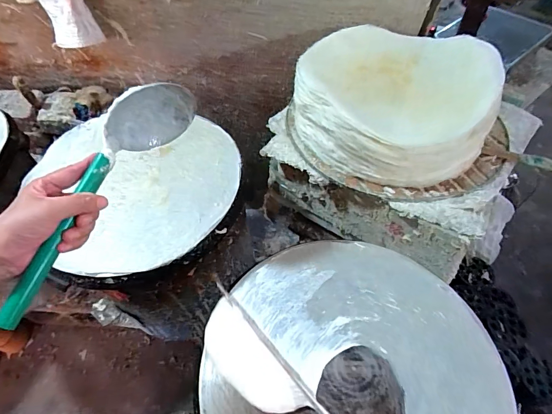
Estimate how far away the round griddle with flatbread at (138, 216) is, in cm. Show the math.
Edges: (22, 181), (241, 181)
Physical span ~ 42.2 cm
Span in pixels = 241 - 22 = 219 px
Focal length ~ 350 px
Depth = focal length * physical span / span in pixels = 350 * 42.2 / 219 = 67.4 cm
